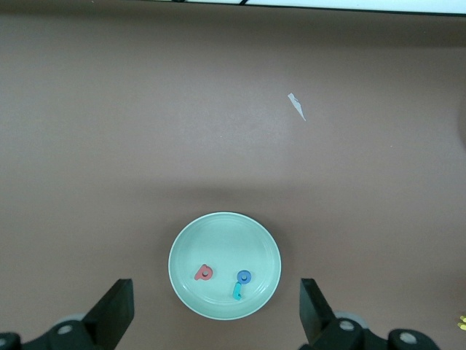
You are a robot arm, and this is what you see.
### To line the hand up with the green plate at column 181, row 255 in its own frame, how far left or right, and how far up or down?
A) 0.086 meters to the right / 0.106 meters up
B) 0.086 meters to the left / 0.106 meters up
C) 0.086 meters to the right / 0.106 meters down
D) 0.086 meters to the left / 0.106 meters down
D)

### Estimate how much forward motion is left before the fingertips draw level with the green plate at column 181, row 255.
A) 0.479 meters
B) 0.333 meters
B)

